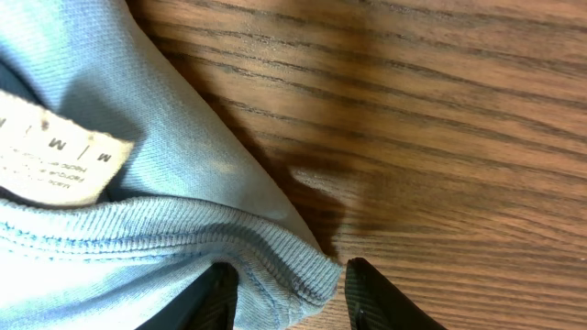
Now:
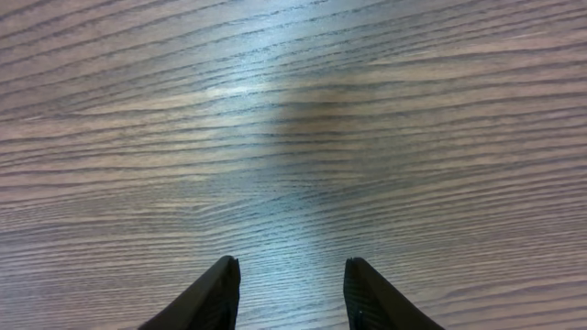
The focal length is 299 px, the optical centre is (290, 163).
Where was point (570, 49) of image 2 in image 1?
out of view
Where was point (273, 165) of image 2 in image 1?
[516, 186]
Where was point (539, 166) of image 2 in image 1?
out of view
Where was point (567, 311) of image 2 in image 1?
out of view
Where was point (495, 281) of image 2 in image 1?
out of view
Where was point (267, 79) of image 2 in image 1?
out of view
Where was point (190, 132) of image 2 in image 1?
[395, 71]
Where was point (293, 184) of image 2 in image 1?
[527, 229]
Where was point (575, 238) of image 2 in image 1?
out of view
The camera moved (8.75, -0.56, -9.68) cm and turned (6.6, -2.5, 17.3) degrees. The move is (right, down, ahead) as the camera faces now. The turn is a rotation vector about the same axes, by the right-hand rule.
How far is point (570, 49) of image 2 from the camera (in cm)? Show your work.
Match in image 1: out of view, so can't triangulate
Depth ~ 16.2 cm
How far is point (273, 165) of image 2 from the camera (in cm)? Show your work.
Match in image 1: (516, 186)
Lens distortion: small
Without the rotation = (516, 186) rotated by (-6.6, 2.5, -17.3) degrees = (539, 149)
Parallax in x = 539 - 273 = 266 px
Pixels from centre = 539 - 290 = 249 px
Depth = (focal length * move right - pixels from centre * move ahead) / parallax = (299 * 8.75 - 249 * (-9.68)) / 266 = (2616.25 - (-2410.32)) / 266 = 5026.57 / 266 = 18.9 cm
